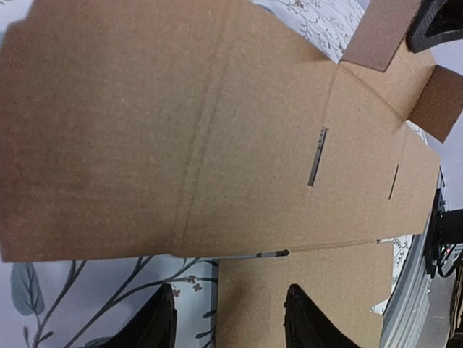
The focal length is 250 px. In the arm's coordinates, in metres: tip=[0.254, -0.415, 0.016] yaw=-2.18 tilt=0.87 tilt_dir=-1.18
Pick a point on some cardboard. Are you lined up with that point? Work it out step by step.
Cardboard: pixel (161, 135)
Spot straight below the gripper: (214, 292)
Offset right in the picture ~ -0.036 m
Offset up in the picture ~ 0.057 m
Picture right, in the arm's axes = (cos(yaw), sin(yaw)) = (cos(-2.18), sin(-2.18)) = (-0.572, -0.820)
Picture up, in the arm's axes = (-sin(yaw), cos(yaw)) = (0.820, -0.572)
Move = offset right * picture right + offset up * picture up = -0.036 * (-0.572, -0.820) + 0.057 * (0.820, -0.572) = (0.067, -0.003) m
Goal = tip + move = (0.254, -0.415) + (0.067, -0.003) = (0.321, -0.418) m
Distance to move = sqrt(0.067**2 + (-0.003)**2) = 0.067 m
Lined up (within 0.02 m)? 0.067 >= 0.02, so no
